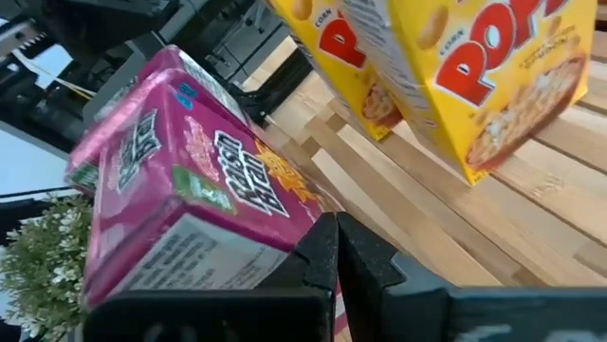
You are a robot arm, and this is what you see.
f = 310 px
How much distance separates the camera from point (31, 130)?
around 2.70 meters
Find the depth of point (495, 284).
around 0.13 meters
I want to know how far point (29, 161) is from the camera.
around 2.72 meters
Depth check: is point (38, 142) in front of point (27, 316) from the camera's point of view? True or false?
false
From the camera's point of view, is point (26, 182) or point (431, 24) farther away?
point (26, 182)
